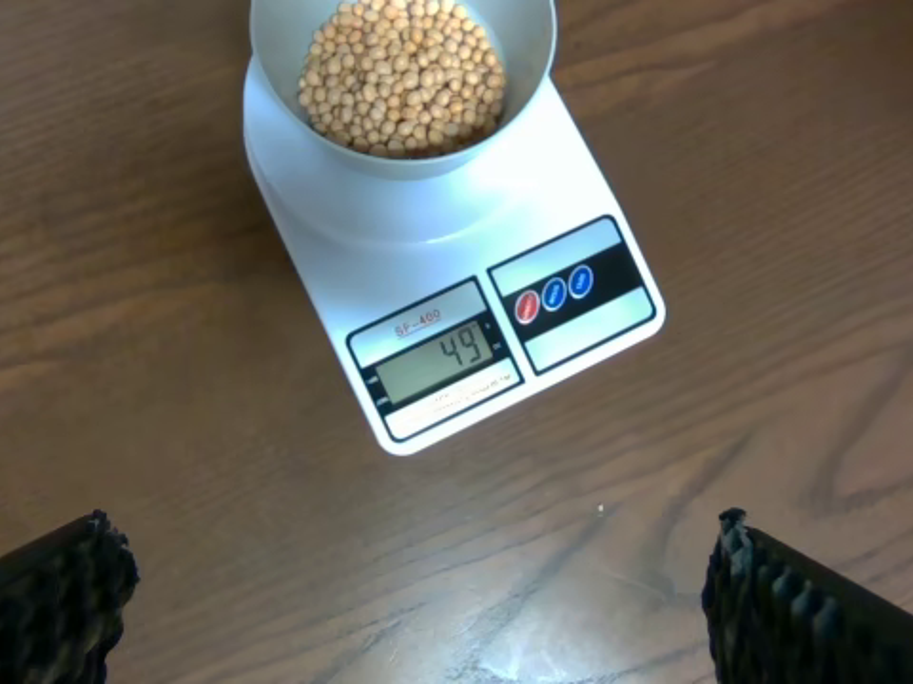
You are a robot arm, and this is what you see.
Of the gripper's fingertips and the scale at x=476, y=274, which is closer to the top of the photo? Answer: The scale at x=476, y=274 is nearer the top of the photo than the gripper's fingertips.
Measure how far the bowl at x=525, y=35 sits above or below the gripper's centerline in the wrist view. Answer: 7.5 cm up relative to the gripper axis.
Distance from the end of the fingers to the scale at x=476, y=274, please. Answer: The fingertips are 20.6 cm from the scale.
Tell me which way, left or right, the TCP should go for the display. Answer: From what I can see, right.
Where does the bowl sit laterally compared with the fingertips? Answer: About 4.4 cm right, I think.
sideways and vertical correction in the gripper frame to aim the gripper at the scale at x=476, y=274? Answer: Go 2.5 cm right and 2.6 cm down.
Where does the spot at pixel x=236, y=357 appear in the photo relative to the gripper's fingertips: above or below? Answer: The spot at pixel x=236, y=357 appears above the gripper's fingertips in the photo.
